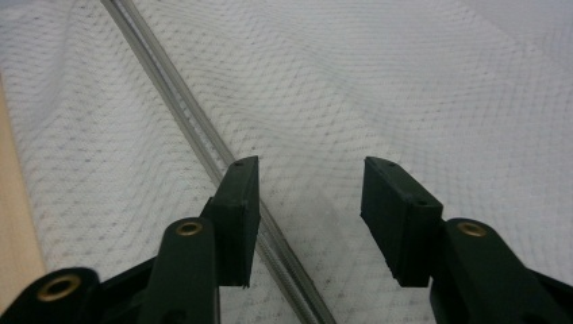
**Question:** Could you work out the distance between the point at (238, 173) and the point at (341, 234)?
(A) 6.8 cm
(B) 11.9 cm
**Answer:** (A)

**Question:** Range to the point at (295, 222)?
(A) 6.9 cm
(B) 9.8 cm
(C) 13.9 cm
(D) 19.6 cm
**Answer:** (C)

**Question:** How far away from the viewer does the point at (341, 234) sit?
(A) 13.7 cm
(B) 24.4 cm
(C) 43.5 cm
(D) 7.7 cm
**Answer:** (A)

**Question:** How much farther off is the point at (276, 87) than the point at (238, 173)?
(A) 8.8 cm
(B) 17.1 cm
(C) 4.6 cm
(D) 33.0 cm
**Answer:** (A)

